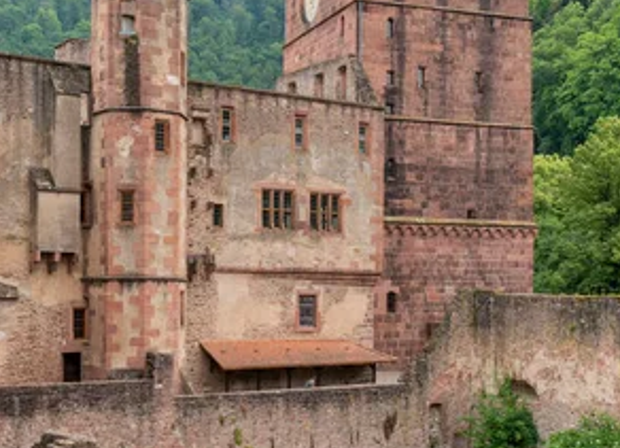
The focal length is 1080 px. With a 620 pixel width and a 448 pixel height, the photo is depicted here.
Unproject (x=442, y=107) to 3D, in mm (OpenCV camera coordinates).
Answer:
(4158, -3668, 33977)

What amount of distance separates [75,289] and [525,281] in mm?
15337

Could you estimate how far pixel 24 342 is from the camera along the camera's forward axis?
2523cm

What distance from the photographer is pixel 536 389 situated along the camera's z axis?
90.2 feet

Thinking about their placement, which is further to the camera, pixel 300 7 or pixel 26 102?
pixel 300 7

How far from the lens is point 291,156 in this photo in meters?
29.9

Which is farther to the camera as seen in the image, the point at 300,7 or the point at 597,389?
the point at 300,7

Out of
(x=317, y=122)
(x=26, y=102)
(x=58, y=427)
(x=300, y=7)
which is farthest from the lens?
(x=300, y=7)

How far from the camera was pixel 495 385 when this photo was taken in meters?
28.3

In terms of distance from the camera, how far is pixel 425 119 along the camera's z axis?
33.5m

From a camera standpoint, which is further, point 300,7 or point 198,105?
point 300,7

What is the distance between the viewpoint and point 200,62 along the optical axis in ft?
232

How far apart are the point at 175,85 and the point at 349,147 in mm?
6794

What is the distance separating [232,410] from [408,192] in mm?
11543

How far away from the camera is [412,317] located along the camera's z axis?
32572 mm

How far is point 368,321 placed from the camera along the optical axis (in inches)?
1231

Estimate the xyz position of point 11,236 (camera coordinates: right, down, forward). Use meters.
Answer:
(-6.96, 0.30, 25.11)

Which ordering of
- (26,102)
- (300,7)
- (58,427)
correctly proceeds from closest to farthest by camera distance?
1. (58,427)
2. (26,102)
3. (300,7)

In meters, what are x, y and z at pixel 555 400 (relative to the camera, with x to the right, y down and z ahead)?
(5.99, 4.30, 26.92)

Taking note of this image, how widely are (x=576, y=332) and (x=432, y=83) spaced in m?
10.4

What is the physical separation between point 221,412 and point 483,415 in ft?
25.4

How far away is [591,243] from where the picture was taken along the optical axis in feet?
118

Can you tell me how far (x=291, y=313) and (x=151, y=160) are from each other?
6.65 metres
